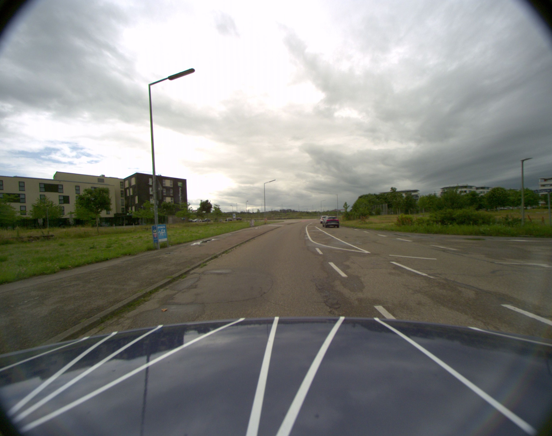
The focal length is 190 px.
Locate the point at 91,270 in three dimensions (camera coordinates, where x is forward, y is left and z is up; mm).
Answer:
(6398, 6111, -1670)

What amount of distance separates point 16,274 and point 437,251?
1533 cm

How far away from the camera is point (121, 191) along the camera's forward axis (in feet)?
219

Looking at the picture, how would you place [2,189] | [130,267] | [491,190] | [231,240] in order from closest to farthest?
[130,267] → [231,240] → [2,189] → [491,190]

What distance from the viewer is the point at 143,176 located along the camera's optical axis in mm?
60371

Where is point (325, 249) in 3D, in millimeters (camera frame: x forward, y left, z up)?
(9999, -2499, -1490)

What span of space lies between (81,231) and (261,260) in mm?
27743

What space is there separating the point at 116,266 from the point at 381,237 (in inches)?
619

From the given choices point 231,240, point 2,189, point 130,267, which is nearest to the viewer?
point 130,267

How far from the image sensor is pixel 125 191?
66635mm

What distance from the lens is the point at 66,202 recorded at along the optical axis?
177 ft

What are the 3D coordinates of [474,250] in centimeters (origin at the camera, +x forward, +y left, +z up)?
(857, -871, -135)

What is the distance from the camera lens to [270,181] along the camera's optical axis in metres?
39.0

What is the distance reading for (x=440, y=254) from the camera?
27.1 feet

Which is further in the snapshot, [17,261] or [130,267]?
[17,261]

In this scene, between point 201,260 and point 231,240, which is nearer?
point 201,260

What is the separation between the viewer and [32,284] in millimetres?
5125

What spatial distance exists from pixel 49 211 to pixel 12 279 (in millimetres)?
56028

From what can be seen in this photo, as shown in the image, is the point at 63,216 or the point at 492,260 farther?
the point at 63,216

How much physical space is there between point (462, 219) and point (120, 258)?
76.7 ft

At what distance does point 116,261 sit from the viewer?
767 centimetres

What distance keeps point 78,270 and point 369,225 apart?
2664 cm

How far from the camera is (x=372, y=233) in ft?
56.2
